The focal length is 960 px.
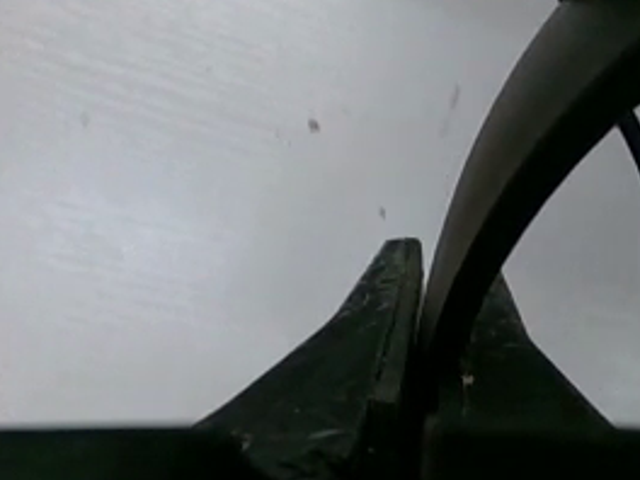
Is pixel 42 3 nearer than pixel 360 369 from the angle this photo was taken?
No

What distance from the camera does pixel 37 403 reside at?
34.5cm

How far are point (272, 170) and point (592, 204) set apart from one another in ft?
0.33

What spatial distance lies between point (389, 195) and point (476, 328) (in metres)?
0.19

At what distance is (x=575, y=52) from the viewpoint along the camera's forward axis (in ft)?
0.28

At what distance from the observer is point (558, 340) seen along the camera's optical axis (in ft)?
1.01

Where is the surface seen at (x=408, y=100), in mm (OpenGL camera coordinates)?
(27, 42, -284)

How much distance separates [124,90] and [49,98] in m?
0.02

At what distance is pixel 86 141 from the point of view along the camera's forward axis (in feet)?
1.00

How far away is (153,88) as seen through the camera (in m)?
0.30

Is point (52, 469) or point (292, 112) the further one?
point (292, 112)

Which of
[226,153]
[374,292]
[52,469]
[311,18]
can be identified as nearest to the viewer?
[52,469]

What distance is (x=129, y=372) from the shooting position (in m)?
0.34

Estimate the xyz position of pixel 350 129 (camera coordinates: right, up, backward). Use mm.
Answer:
(10, 34, -290)

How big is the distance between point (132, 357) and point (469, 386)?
0.833 feet

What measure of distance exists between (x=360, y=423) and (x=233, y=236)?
9.02 inches

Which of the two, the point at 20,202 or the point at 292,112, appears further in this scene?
the point at 20,202

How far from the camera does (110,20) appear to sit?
290mm

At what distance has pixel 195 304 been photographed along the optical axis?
0.32 m

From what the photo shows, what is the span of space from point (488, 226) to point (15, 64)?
0.796 ft

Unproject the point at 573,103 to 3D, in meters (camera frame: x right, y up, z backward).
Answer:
(0.022, 0.012, -0.079)

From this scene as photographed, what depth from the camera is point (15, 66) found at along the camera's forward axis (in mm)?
300

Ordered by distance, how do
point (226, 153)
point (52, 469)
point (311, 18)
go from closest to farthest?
point (52, 469)
point (311, 18)
point (226, 153)
